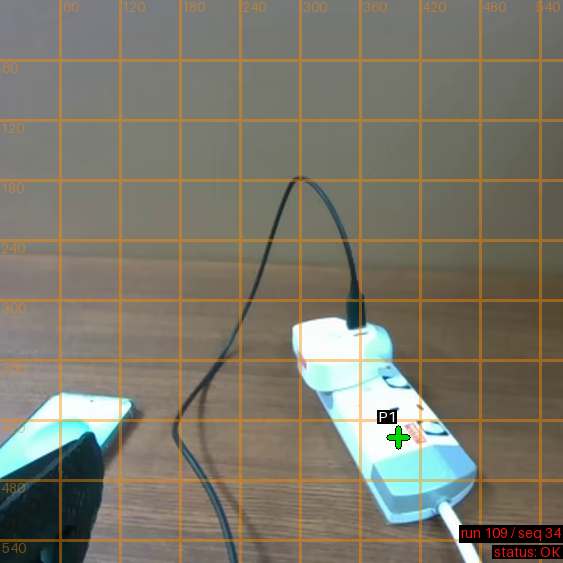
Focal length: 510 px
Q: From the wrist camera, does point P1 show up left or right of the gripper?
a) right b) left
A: a) right
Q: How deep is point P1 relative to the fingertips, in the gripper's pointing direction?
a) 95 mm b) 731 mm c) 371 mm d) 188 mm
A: d) 188 mm
